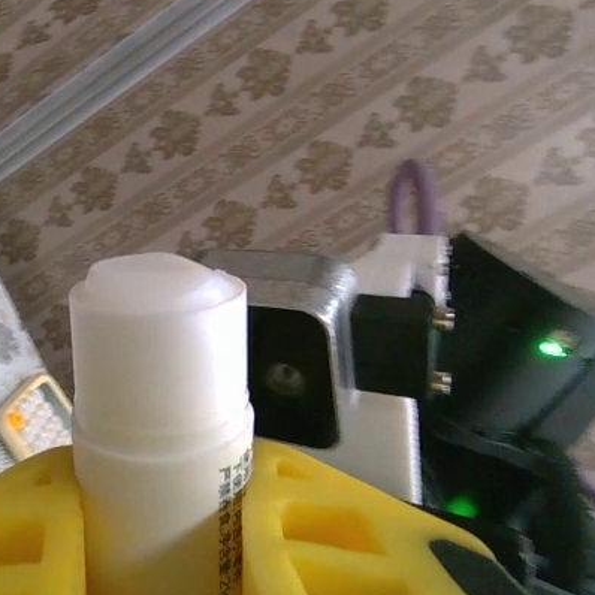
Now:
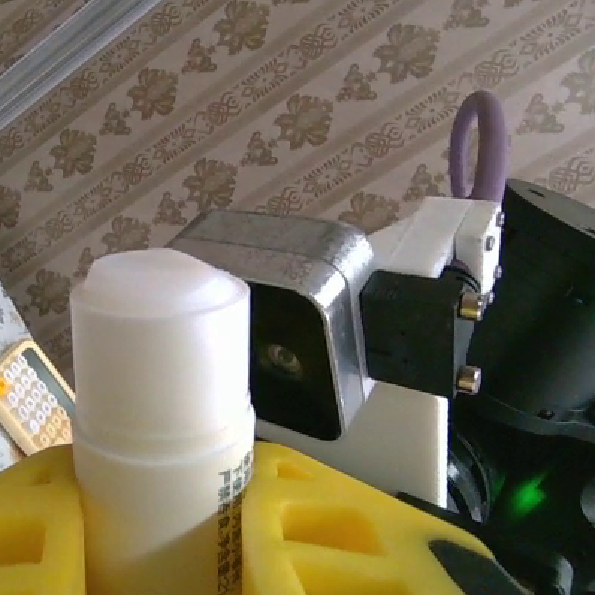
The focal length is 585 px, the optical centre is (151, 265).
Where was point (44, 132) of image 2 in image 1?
[66, 168]
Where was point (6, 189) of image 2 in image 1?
[26, 223]
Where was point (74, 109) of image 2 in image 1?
[96, 147]
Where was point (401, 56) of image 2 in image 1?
[420, 106]
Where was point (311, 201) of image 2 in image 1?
[330, 244]
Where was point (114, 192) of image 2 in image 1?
[133, 229]
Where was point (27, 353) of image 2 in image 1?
[43, 388]
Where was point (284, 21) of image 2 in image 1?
[306, 70]
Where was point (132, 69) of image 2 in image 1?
[155, 110]
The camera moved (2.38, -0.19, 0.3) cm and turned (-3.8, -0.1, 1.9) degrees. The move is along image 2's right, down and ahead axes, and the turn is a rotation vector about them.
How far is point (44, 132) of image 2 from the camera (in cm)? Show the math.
Match in image 1: (66, 168)
Lens distortion: small
Corrected for the turn = (66, 168) rotated by (3.8, 0.1, -1.9) degrees = (62, 131)
Parallax in x = 62 - 44 = 18 px
Pixels from centre = 62 - 151 = -89 px
Depth = (focal length * move right - pixels from centre * move ahead) / parallax = (585 * 2.38 - (-89) * 0.3) / 18 = (1392.3 - (-26.7)) / 18 = 1419 / 18 = 78.8 cm
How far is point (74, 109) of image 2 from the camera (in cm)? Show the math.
Match in image 1: (96, 147)
Lens distortion: small
Corrected for the turn = (96, 147) rotated by (3.8, 0.1, -1.9) degrees = (92, 108)
Parallax in x = 92 - 74 = 18 px
Pixels from centre = 92 - 151 = -59 px
Depth = (focal length * move right - pixels from centre * move ahead) / parallax = (585 * 2.38 - (-59) * 0.3) / 18 = (1392.3 - (-17.7)) / 18 = 1410 / 18 = 78.3 cm
